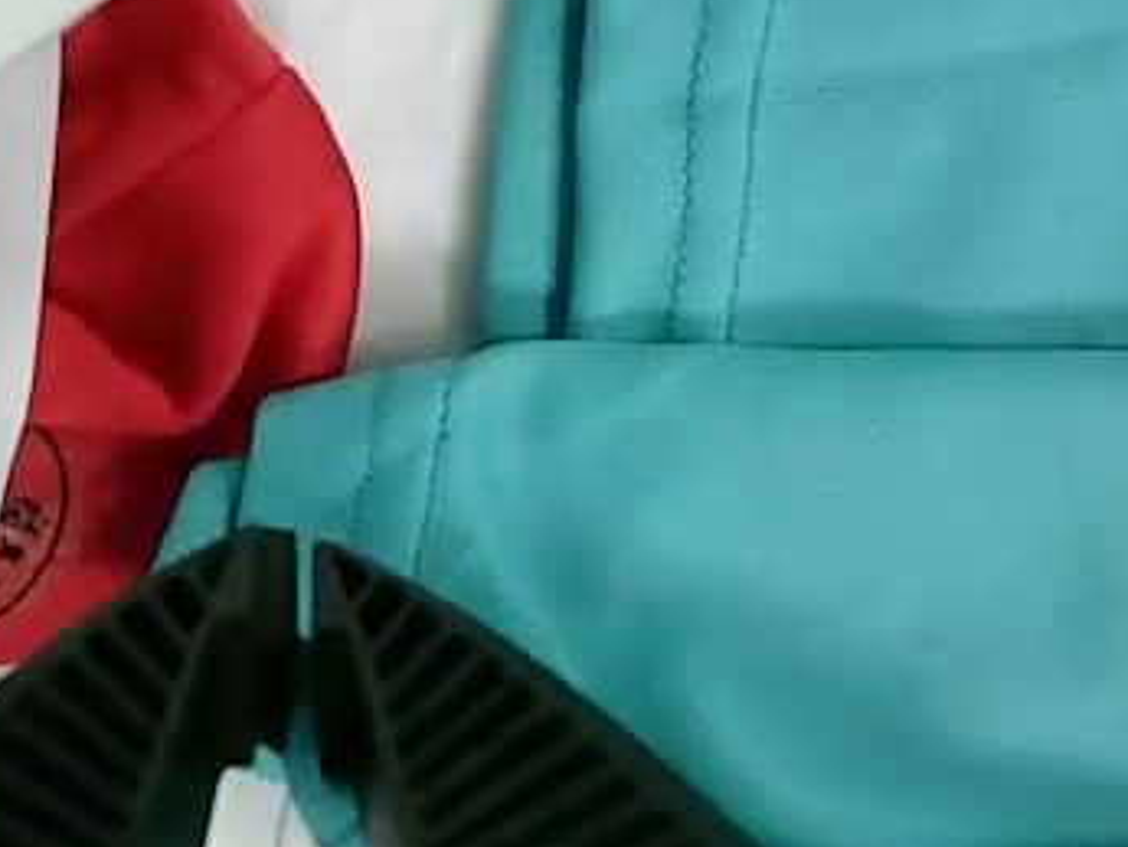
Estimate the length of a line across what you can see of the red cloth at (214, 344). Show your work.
Actual span ≈ 3.4 cm
Opposite edges: (42, 307), (339, 371)
Span in pixels = √((339 − 42)² + (371 − 307)²) = 304 px
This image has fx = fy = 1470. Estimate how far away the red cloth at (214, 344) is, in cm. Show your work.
Distance = focal length × actual span / span in pixels = 1470 × 3.4 / 304 = 16.4 cm
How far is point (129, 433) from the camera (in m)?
0.15
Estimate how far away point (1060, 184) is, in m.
0.17
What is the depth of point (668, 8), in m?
0.16
